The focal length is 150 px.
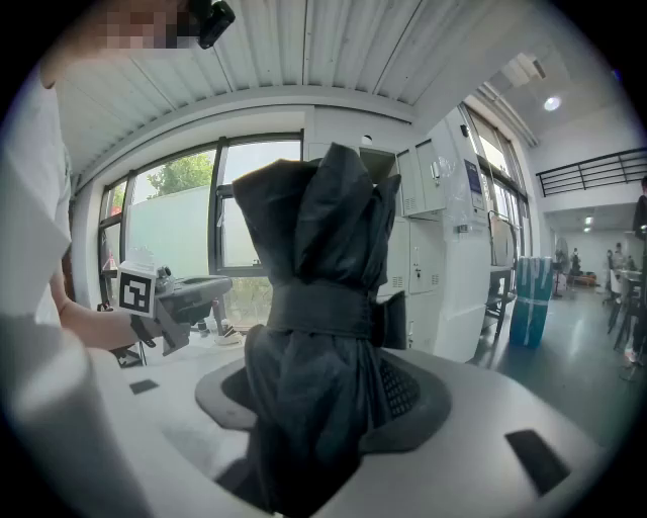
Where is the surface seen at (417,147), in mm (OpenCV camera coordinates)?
(530, -655, 667)

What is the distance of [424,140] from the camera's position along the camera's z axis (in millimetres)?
614

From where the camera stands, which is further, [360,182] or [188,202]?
[188,202]

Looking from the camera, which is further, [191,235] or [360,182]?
[191,235]

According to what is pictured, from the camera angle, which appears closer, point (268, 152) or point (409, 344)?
point (409, 344)

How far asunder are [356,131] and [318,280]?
1.771 metres

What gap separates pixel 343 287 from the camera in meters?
0.081

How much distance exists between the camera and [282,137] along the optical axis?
1.384 metres

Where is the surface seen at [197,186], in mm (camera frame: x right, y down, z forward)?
(-1408, -849, 1323)

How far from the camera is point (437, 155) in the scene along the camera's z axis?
0.577 metres

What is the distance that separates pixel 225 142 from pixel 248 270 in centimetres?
150.0

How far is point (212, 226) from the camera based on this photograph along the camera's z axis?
131.0 centimetres

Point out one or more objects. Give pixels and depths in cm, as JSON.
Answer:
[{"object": "folded umbrella", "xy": [318, 294], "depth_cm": 7.9}]

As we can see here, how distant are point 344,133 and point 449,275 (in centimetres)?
152.3

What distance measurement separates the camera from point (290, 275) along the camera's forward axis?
0.085m

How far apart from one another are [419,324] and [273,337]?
1055 millimetres

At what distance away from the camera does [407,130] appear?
4.230 feet

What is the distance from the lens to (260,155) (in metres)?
1.408
